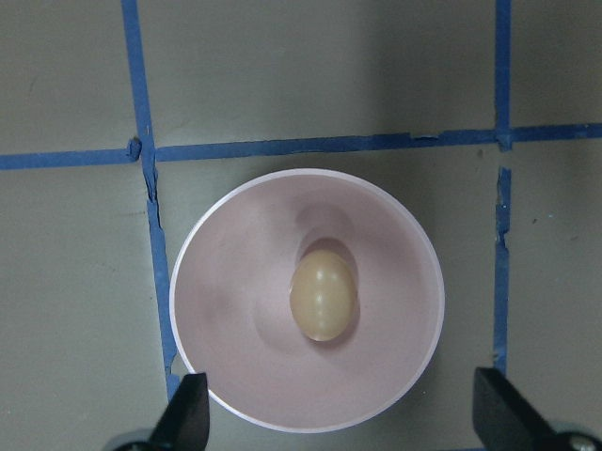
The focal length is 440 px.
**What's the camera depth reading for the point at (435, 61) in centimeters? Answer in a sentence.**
The camera's distance to the point at (435, 61) comes out to 26.0 cm.

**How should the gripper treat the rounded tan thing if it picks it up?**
Grip it gently around its sides, since it may be fragile or slip.

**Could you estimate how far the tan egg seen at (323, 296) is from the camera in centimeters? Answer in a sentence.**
From the viewpoint of this photo, the tan egg seen at (323, 296) is 24.4 cm away.

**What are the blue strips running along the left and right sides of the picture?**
Strips of blue tape

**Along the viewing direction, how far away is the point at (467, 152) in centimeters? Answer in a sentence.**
From where the picture was taken, the point at (467, 152) is about 26.8 cm away.

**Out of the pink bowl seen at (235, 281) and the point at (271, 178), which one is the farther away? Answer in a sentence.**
Of the pink bowl seen at (235, 281) and the point at (271, 178), the one farther from the camera is the pink bowl seen at (235, 281).

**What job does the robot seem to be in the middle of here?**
Picking or placing an item

